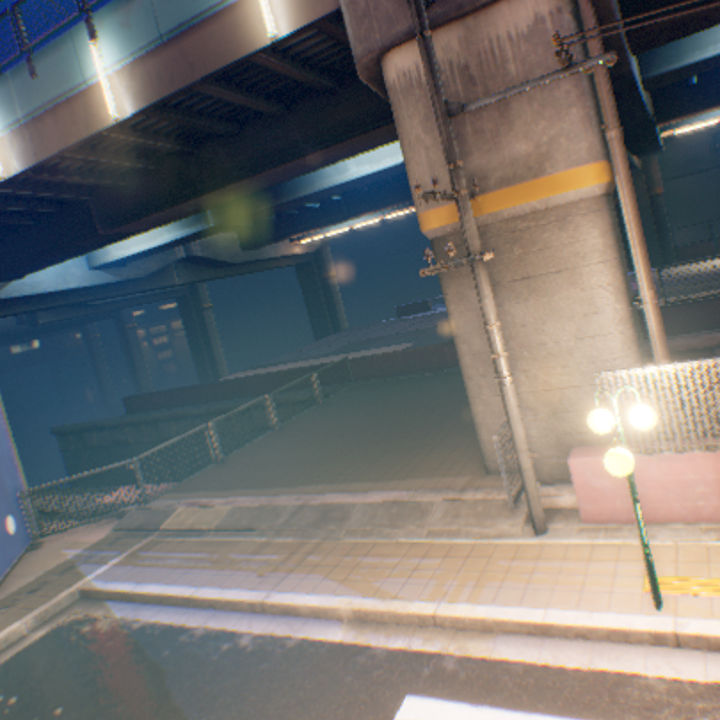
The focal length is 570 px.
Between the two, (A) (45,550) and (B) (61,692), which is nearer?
(B) (61,692)

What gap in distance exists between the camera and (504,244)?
9.27 metres

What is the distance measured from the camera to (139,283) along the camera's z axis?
3352 centimetres

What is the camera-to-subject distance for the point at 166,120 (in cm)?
1431

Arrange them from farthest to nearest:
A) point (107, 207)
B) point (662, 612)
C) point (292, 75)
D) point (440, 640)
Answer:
point (107, 207)
point (292, 75)
point (440, 640)
point (662, 612)

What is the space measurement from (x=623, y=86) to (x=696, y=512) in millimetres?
9384

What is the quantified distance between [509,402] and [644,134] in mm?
21167

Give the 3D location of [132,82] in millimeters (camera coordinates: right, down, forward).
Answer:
(-5363, -6646, 13365)

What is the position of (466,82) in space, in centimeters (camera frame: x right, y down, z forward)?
(177, -457, 881)

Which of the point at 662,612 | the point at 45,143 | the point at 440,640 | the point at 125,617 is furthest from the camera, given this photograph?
the point at 45,143

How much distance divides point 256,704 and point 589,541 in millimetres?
4628

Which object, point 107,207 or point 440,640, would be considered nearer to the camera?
point 440,640

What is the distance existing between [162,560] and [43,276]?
69.0 feet

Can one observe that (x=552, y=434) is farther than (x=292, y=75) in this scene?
No

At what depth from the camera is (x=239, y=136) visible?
53.6 ft

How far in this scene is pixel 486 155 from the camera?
897 centimetres

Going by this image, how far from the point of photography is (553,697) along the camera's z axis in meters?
5.86

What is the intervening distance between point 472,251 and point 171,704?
6837 millimetres

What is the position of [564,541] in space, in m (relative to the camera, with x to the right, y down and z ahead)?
(2.89, 2.49, 8.06)

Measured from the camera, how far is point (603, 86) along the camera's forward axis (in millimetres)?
8261

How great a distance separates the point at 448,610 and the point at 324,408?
1280 cm

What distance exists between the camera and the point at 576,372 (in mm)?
9237

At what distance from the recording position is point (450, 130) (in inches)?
295
